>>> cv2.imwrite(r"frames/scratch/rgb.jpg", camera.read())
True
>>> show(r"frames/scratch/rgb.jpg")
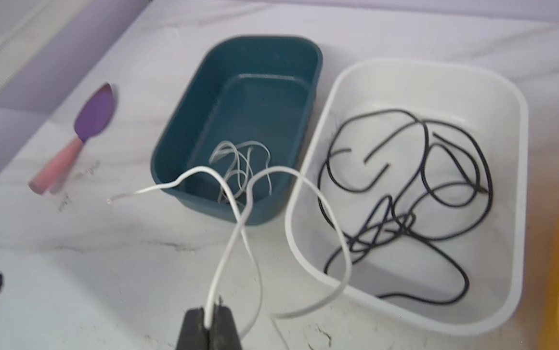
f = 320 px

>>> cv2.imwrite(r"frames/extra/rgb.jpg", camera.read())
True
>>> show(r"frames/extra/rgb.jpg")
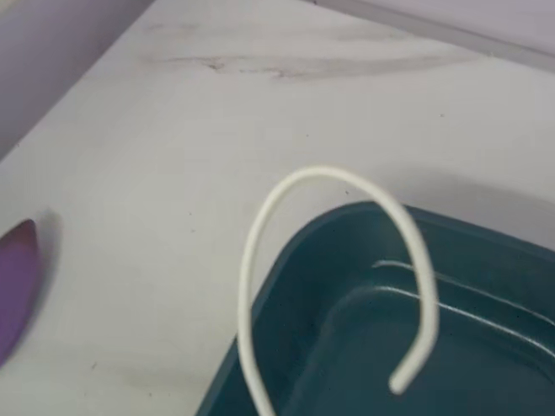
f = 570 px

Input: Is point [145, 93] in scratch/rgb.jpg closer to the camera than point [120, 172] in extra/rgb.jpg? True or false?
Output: False.
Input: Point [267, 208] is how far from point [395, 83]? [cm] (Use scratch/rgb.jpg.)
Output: Approximately 21 cm.
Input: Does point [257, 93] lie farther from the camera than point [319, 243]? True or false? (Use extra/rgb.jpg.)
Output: True.
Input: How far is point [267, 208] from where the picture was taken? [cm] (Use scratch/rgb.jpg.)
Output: Approximately 33 cm.
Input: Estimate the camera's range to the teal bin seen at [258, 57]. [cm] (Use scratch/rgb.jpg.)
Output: Approximately 46 cm.
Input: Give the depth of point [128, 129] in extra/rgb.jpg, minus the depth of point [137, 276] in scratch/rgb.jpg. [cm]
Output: 9 cm.
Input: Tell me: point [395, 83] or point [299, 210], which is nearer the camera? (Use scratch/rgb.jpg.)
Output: Point [299, 210].
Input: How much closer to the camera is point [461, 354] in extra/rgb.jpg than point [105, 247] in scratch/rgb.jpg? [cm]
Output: 9 cm.
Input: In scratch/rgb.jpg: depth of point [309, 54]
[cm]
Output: Approximately 43 cm.
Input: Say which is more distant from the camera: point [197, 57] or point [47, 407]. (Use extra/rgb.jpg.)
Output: Point [197, 57].
